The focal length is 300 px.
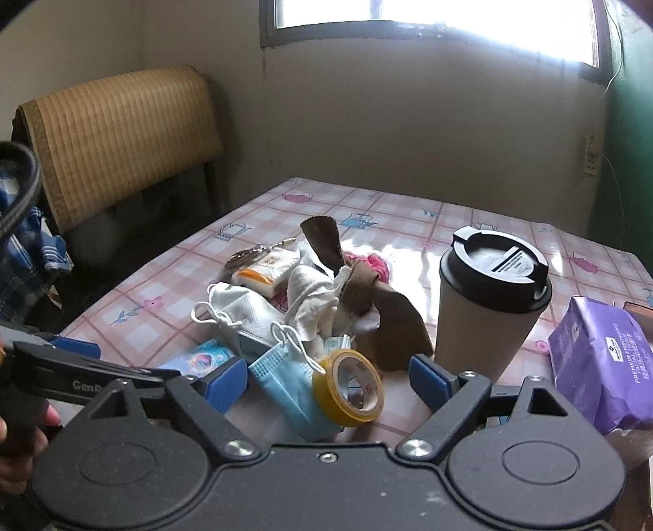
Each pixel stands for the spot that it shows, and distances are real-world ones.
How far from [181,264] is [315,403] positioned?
0.971ft

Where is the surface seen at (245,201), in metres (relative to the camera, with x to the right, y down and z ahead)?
(-0.383, -0.385, 1.305)

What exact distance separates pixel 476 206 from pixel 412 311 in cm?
94.9

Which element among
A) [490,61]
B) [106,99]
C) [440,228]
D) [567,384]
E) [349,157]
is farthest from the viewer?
[349,157]

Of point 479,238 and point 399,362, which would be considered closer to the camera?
point 479,238

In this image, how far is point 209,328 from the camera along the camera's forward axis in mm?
286

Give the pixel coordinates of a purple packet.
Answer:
(600, 360)

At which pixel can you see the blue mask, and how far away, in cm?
[286,378], 18.8 cm

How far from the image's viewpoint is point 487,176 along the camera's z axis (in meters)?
0.927

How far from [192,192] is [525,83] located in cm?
144.7

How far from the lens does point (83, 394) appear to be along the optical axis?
10.3 cm

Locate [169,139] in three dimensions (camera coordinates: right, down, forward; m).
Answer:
(-0.528, -0.485, 0.809)

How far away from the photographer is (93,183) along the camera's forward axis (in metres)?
0.619

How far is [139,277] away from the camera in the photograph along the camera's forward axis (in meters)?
0.355

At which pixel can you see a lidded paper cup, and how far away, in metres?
[488,298], 0.154 metres

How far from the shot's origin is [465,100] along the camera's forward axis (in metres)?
0.808

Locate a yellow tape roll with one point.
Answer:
(351, 386)

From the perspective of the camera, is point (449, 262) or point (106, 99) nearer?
point (449, 262)

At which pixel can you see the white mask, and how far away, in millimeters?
(241, 311), 249 millimeters

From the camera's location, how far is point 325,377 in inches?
7.30

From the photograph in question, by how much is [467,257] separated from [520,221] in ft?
1.423

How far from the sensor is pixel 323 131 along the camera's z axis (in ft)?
3.384
